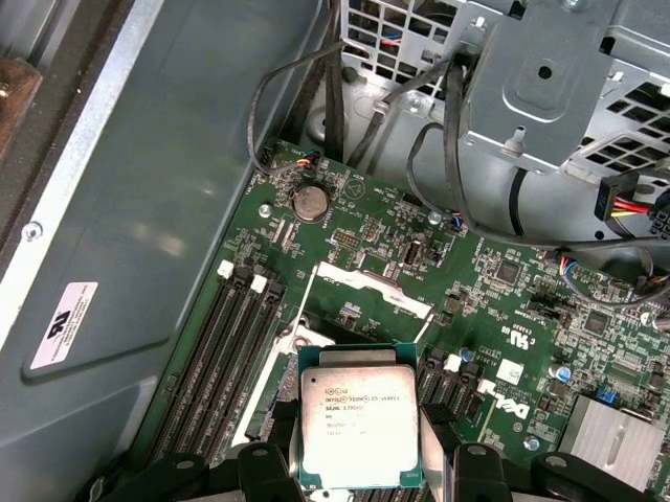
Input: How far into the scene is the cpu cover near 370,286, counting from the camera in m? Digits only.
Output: 0.244
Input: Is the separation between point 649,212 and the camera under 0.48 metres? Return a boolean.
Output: True
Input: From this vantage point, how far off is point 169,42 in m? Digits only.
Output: 0.127
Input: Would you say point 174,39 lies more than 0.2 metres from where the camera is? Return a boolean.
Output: False
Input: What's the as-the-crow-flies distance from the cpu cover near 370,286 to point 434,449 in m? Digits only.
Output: 0.127
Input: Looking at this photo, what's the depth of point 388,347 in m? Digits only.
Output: 0.163
